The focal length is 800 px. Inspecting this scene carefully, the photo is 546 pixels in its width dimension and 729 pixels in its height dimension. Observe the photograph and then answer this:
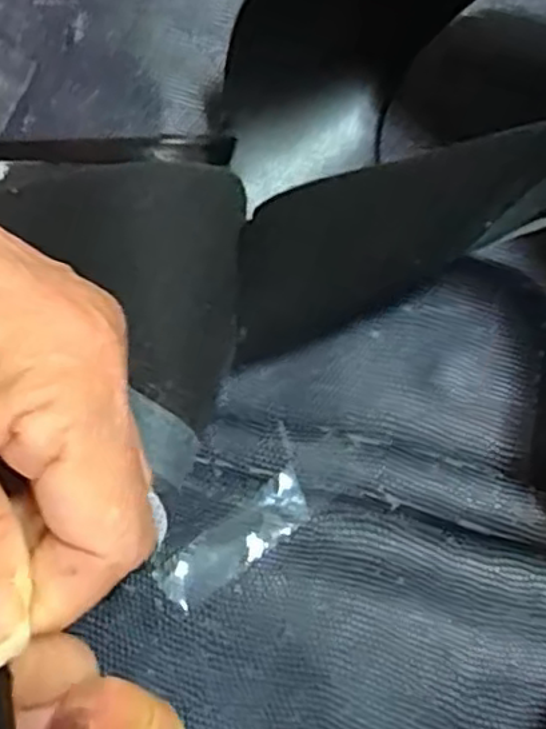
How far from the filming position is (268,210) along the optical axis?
20.6cm

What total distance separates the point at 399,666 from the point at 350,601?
0.022 metres

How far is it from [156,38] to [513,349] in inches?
6.11

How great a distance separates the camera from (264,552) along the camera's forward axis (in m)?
0.230

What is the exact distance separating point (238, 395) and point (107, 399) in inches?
4.30

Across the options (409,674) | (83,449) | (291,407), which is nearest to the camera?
(83,449)

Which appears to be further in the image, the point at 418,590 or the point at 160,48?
the point at 160,48

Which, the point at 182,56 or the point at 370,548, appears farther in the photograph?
the point at 182,56

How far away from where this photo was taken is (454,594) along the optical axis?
0.750ft

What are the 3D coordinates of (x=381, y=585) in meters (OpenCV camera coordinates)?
(0.031, 0.063, 0.229)

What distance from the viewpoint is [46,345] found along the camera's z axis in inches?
5.34

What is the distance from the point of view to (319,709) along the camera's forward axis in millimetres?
218

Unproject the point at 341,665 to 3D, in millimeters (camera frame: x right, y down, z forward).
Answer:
(19, 84, 222)

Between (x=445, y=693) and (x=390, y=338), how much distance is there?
10.5cm

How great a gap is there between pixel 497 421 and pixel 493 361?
1.9cm

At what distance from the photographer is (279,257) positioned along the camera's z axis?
0.214m

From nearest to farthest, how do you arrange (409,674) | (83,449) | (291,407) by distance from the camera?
(83,449)
(409,674)
(291,407)

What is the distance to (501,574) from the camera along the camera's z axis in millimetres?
230

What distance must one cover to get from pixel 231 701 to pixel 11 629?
91mm

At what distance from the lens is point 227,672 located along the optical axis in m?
0.219

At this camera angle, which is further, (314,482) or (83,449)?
(314,482)

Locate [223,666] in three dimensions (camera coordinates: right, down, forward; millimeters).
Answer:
(-14, 84, 219)

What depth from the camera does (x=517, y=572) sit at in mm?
230
